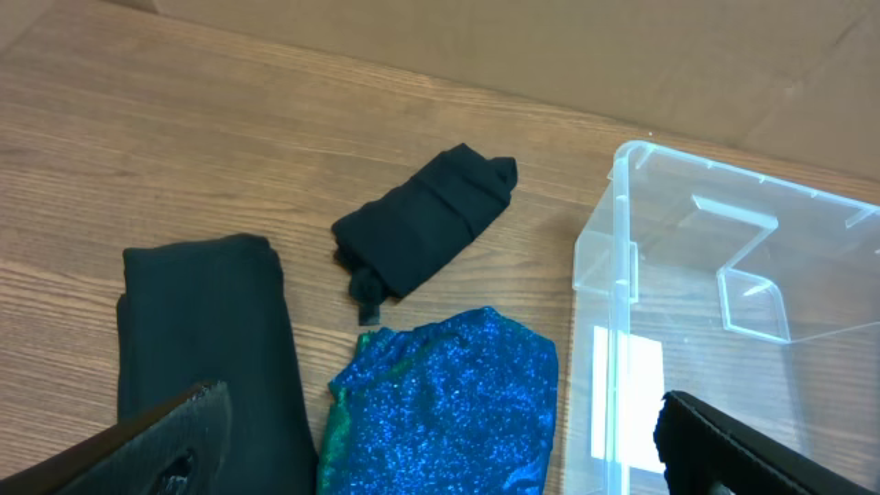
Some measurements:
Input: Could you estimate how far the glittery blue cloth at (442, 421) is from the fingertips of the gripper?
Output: The glittery blue cloth at (442, 421) is 243 mm away.
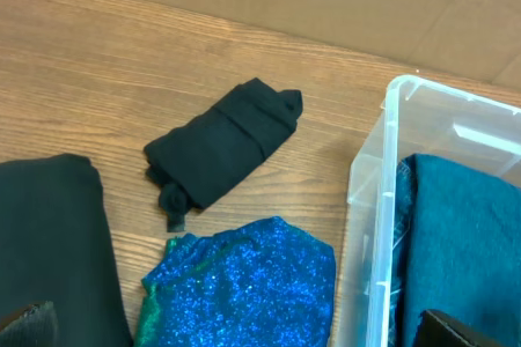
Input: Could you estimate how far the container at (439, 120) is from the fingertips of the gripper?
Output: The container at (439, 120) is 413 mm away.
